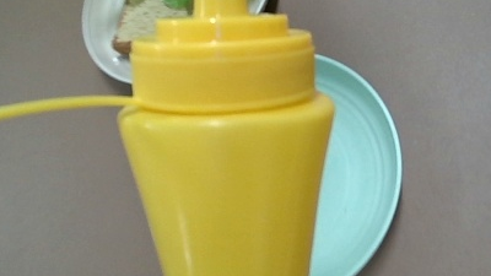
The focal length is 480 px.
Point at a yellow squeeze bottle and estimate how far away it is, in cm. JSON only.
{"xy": [226, 131], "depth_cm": 8.5}
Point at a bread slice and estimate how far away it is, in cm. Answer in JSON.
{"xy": [141, 11], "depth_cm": 44.1}
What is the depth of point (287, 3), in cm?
41.9
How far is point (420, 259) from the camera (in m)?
0.321
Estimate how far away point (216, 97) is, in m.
0.085
